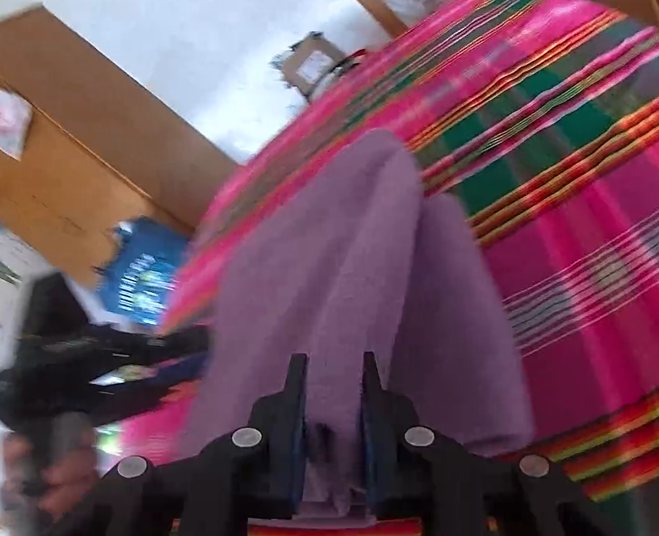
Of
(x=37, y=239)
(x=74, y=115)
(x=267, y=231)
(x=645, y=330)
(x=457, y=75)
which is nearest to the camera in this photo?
(x=645, y=330)

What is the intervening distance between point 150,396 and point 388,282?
0.762ft

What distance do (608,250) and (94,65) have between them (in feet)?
6.087

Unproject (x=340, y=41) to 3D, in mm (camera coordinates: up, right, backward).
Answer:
(908, 43, -1312)

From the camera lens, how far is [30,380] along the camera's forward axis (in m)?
0.178

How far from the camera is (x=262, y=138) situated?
65.39 inches

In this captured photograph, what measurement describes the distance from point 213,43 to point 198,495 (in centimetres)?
168.0

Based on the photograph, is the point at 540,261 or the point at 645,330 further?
the point at 540,261

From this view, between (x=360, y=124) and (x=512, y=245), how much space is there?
1.062 ft

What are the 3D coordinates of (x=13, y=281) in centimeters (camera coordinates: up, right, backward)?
(-6.8, -153.7, -134.2)

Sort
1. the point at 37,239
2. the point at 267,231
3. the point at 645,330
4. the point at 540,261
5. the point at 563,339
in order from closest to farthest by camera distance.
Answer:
the point at 645,330, the point at 563,339, the point at 540,261, the point at 267,231, the point at 37,239

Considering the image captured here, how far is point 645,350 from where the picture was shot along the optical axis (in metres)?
0.105

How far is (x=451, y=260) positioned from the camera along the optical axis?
0.586 feet

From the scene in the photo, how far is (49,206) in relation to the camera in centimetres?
126.6

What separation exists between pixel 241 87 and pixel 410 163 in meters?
1.520

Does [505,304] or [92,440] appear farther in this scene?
[92,440]

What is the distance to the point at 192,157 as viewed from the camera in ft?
5.029

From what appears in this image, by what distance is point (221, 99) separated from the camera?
1.524 m

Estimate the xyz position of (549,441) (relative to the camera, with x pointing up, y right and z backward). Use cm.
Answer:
(-6.8, 8.6, -11.7)

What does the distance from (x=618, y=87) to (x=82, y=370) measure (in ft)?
1.341

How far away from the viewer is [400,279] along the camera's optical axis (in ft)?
0.510

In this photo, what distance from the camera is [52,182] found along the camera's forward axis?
1.182 meters
